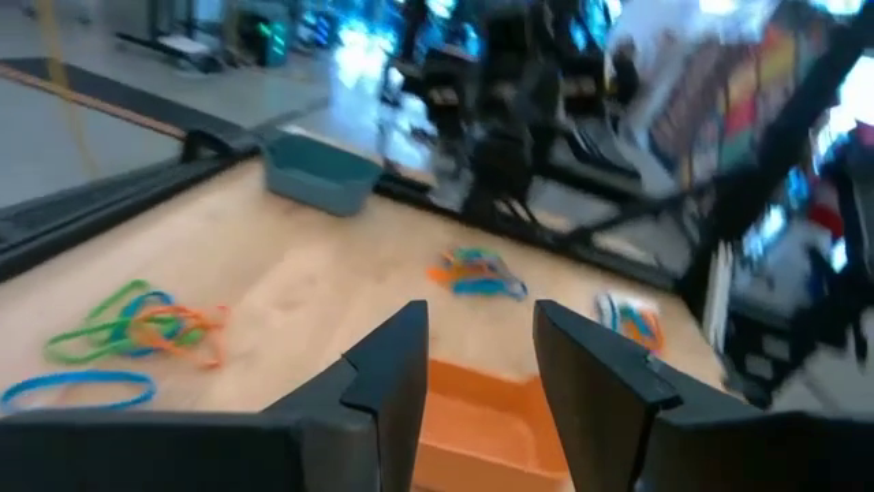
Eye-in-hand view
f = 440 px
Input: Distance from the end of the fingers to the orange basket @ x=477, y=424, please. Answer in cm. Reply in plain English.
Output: Around 28.4 centimeters to the orange basket @ x=477, y=424.
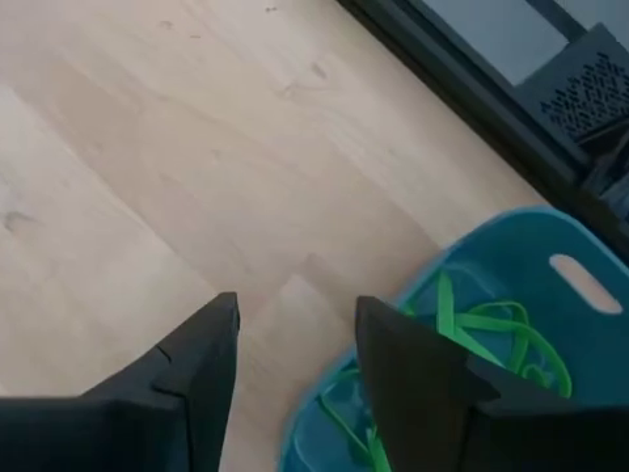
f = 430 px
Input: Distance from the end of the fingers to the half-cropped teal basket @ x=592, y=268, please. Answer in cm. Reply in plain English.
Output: Around 13.4 centimeters to the half-cropped teal basket @ x=592, y=268.
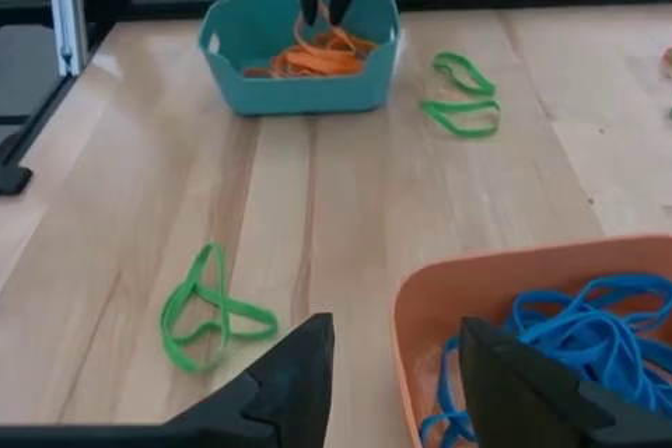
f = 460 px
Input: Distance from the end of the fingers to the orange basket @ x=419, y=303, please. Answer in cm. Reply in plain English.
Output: Around 10.2 centimeters to the orange basket @ x=419, y=303.
